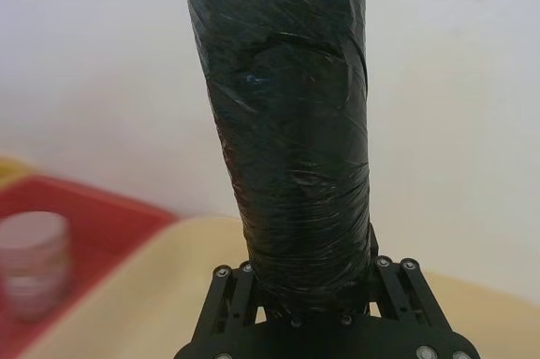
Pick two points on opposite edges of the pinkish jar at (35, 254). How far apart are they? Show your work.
Real size ≈ 9.0 cm
Opposite edges: (35, 211), (35, 321)
Size in the image = 321 - 211 = 110 px
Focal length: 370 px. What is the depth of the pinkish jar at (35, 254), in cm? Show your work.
Distance from the camera = focal length × real size / size in the image = 370 × 9.0 / 110 = 30.3 cm
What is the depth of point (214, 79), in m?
0.094
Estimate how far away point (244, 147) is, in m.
0.101
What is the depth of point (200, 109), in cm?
32.7
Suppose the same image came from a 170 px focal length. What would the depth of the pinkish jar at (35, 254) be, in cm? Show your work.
Distance from the camera = focal length × real size / size in the image = 170 × 9.0 / 110 = 13.9 cm
